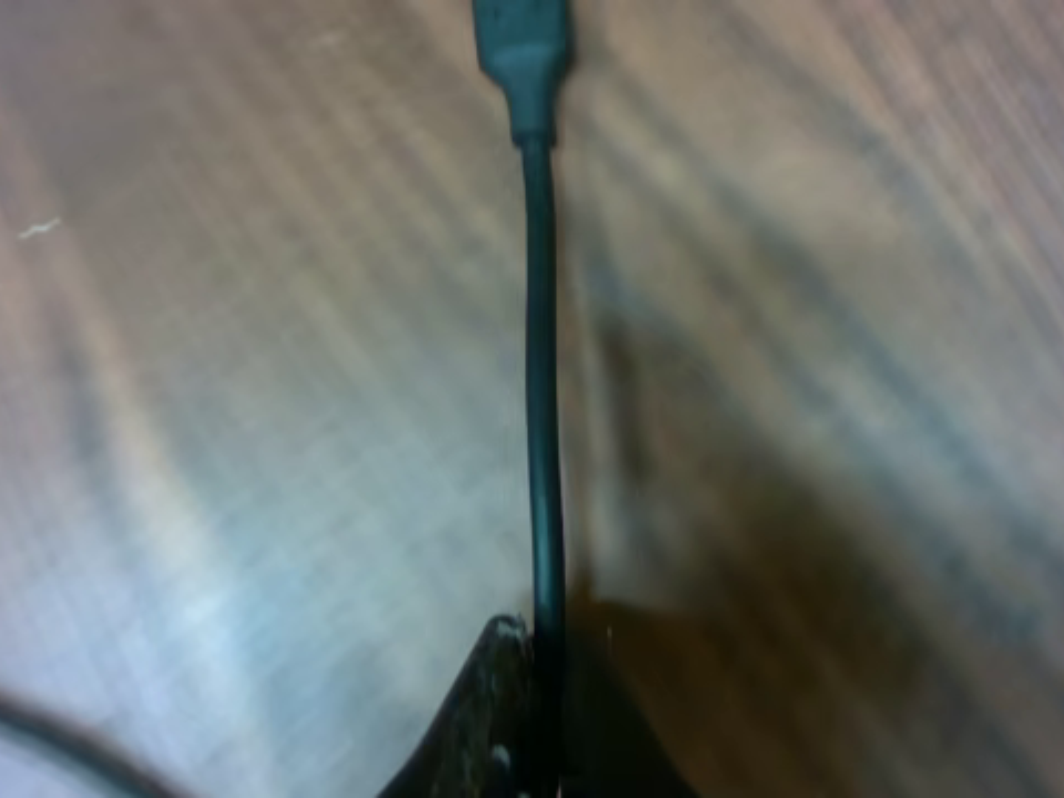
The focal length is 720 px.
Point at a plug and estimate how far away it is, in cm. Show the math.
Position in the image: (517, 54)
Edge pixels: (484, 73), (566, 73)
Apparent size = 566 - 484 = 82 px
True size: about 1.2 cm
Distance = focal length * true size / apparent size = 720 * 1.2 / 82 = 10.5 cm
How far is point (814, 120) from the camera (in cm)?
10.4
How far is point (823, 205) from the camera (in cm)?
10.4
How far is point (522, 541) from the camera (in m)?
0.108
